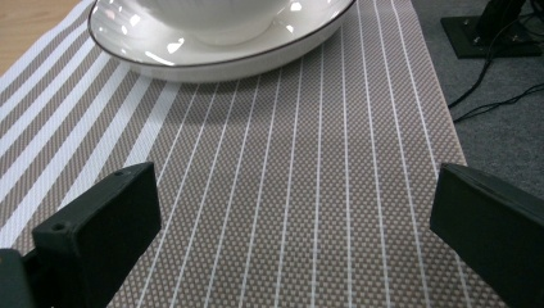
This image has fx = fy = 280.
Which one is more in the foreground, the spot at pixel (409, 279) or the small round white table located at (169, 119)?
I'd need a view that shows the small round white table, and this one doesn't.

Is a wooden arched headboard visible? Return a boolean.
False

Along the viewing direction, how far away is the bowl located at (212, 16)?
5.7 inches.

